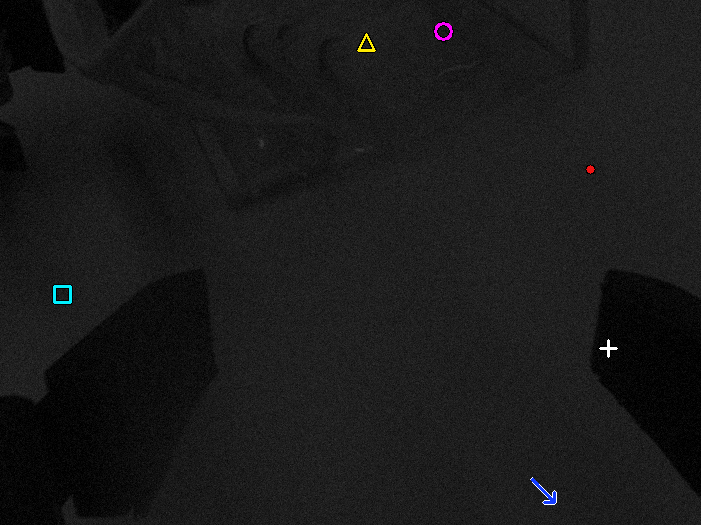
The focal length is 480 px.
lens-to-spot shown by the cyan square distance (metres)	0.27
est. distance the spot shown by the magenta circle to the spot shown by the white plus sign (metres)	0.32
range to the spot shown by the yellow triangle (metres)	0.28
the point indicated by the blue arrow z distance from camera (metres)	0.17
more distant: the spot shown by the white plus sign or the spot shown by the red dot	spot shown by the red dot
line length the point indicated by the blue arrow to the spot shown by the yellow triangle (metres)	0.25
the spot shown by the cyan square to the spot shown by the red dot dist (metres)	0.30
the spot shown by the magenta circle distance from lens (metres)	0.35
